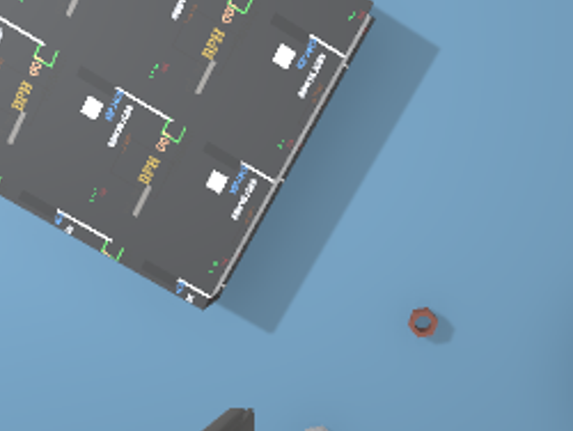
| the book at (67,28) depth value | 235 mm |
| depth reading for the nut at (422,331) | 229 mm |
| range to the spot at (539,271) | 219 mm |
